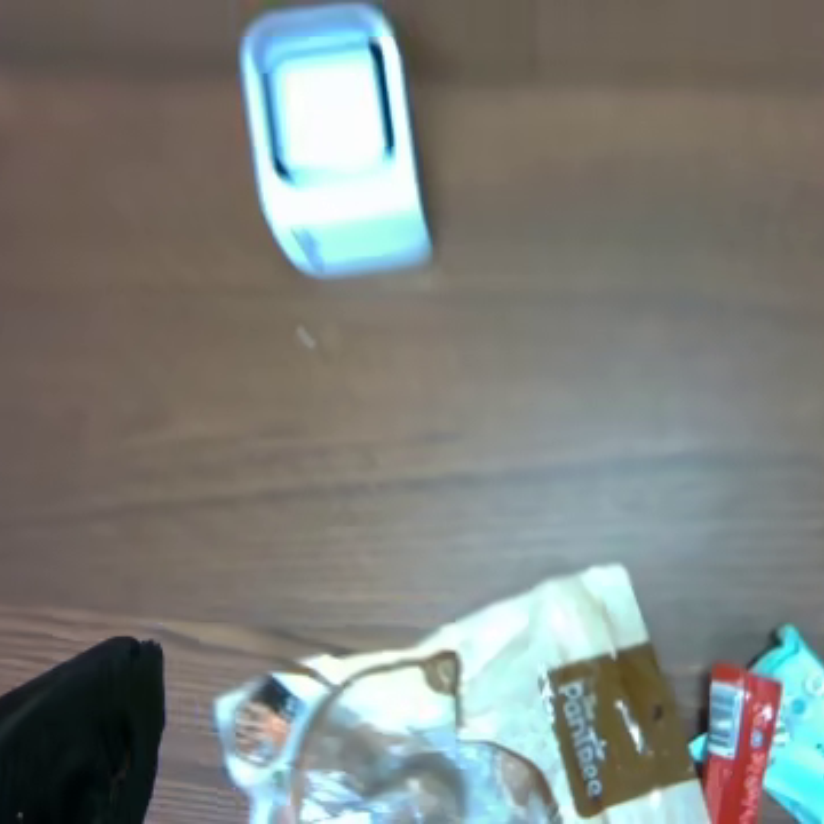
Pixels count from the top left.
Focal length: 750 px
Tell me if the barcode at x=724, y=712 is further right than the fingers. yep
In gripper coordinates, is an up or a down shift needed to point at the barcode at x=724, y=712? down
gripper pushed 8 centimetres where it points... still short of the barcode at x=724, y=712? yep
